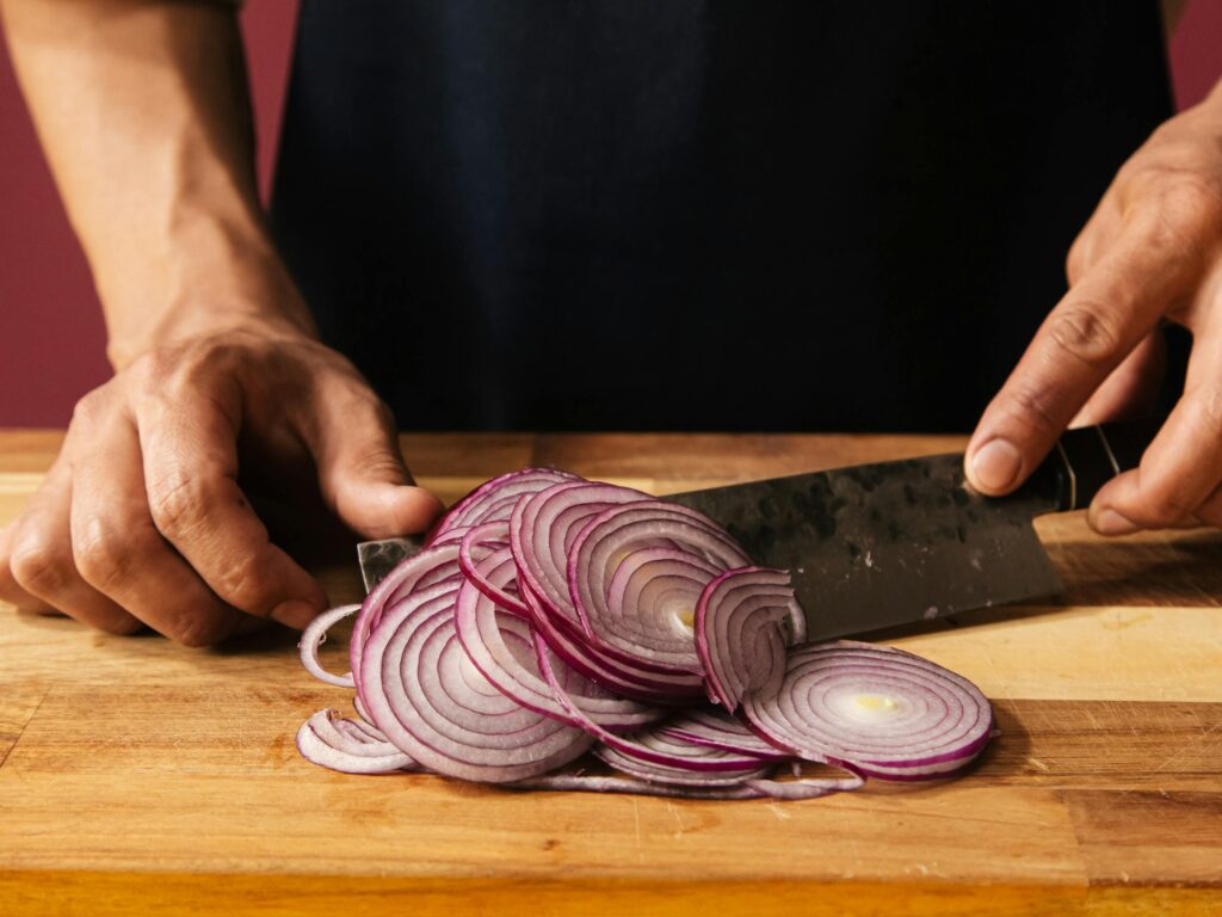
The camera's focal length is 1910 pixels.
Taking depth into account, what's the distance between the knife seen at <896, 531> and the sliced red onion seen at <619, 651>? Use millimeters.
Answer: 110 millimetres
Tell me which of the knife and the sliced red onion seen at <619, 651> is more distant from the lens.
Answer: The knife
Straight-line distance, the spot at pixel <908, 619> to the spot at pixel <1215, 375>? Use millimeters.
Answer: 111 millimetres
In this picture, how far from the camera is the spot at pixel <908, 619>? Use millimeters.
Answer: 523 millimetres
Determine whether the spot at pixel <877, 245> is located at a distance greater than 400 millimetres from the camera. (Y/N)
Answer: Y
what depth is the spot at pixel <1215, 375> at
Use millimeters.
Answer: 535 millimetres
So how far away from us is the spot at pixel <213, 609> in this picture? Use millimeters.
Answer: 506 millimetres
